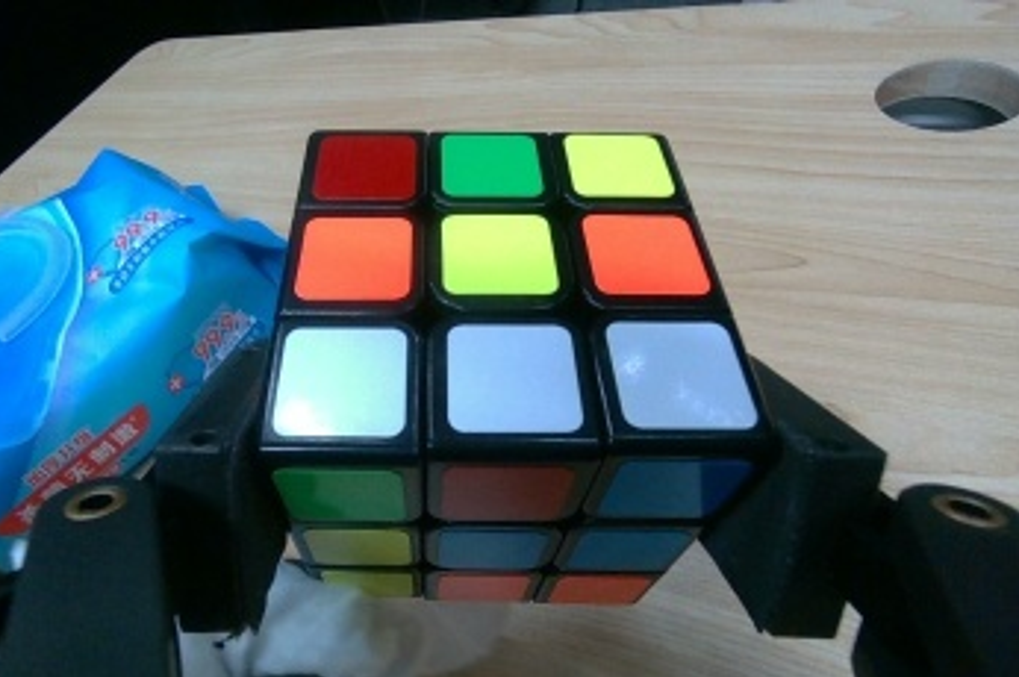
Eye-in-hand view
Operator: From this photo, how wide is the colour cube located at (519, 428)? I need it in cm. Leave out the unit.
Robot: 5.6
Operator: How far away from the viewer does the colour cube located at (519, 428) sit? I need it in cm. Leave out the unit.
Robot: 7.1
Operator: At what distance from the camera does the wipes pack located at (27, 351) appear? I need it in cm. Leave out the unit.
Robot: 21.4
